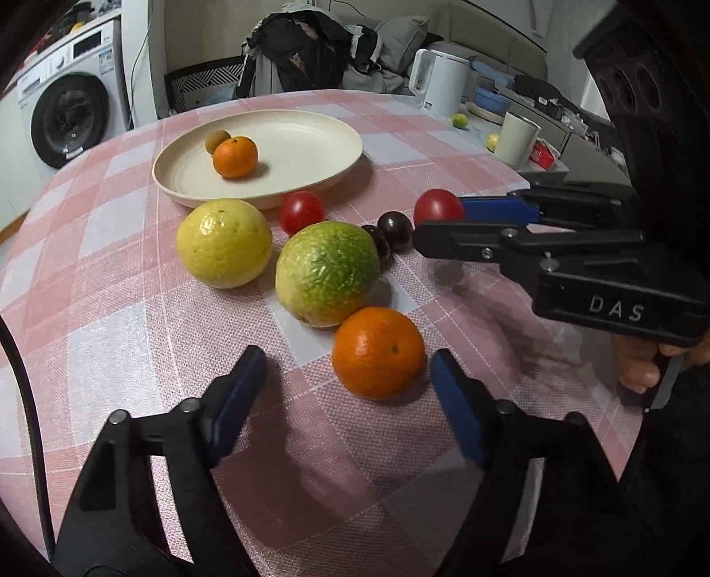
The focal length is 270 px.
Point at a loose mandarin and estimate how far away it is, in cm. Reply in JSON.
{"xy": [378, 352], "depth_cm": 10.1}
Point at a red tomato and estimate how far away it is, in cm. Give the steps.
Position in the image: (302, 211)
Endpoints: (278, 221), (319, 200)
Span in the image = √((319 − 278)² + (221 − 200)²) = 46 px
True span ≈ 2.8 cm
Distance = focal length × true span ÷ span in the image = 270 × 2.8 ÷ 46 = 16.4 cm
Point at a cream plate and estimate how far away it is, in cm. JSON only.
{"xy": [311, 147], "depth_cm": 26.0}
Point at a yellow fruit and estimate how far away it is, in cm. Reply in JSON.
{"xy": [224, 243], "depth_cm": 11.7}
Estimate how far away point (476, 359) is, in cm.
13.6
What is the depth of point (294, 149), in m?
0.255
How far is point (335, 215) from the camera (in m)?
0.198
